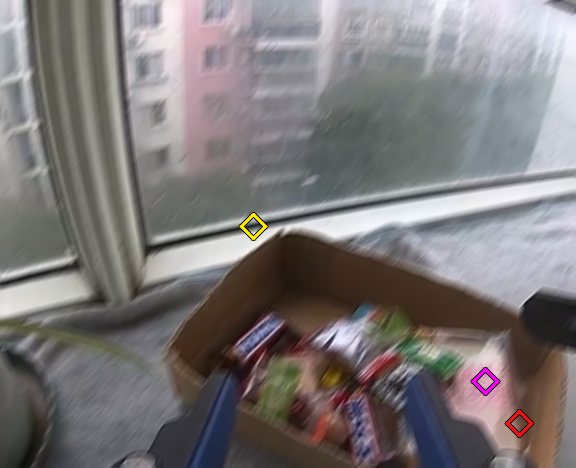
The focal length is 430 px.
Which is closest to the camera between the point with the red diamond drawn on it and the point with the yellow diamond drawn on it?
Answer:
Closer: the point with the red diamond drawn on it
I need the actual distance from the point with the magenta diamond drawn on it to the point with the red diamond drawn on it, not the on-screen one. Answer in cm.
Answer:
About 4.1 centimetres apart.
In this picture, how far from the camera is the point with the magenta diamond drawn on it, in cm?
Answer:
Roughly 26.5 centimetres.
